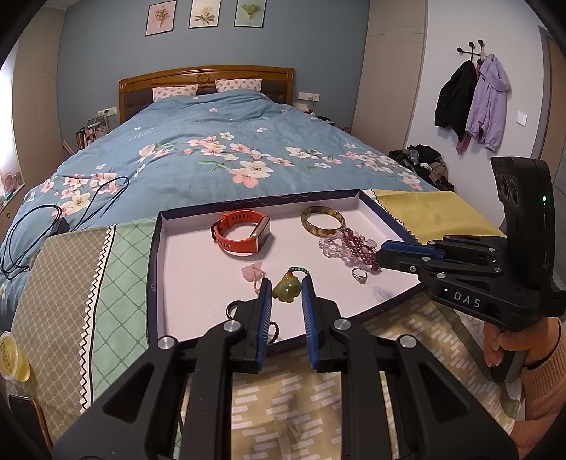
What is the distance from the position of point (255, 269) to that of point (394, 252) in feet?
0.433

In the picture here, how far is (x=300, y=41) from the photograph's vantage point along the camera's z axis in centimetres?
166.7

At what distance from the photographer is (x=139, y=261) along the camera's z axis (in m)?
0.206

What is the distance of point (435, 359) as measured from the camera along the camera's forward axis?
0.172ft

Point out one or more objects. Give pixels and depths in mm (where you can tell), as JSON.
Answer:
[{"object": "silver ring", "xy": [360, 274]}, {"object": "green jade pendant", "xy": [287, 288], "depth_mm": 122}, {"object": "purple bead bracelet", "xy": [354, 244]}]

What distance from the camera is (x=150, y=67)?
1380 mm

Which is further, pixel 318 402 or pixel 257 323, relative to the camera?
pixel 318 402

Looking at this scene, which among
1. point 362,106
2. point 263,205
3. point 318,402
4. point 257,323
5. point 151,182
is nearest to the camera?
point 257,323

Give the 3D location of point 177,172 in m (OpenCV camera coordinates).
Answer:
(-0.266, -0.137, 0.480)

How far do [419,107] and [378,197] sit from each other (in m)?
1.840

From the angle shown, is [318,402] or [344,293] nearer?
[318,402]

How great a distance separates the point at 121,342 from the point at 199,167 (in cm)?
45.5

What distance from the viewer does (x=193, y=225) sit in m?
0.258

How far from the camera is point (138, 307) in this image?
0.535ft

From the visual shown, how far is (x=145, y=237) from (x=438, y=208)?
54.1cm

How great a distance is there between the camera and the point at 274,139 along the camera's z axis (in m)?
0.950

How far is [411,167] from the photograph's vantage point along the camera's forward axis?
144.9cm

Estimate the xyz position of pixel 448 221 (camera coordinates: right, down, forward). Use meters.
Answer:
(0.329, -0.013, 0.352)
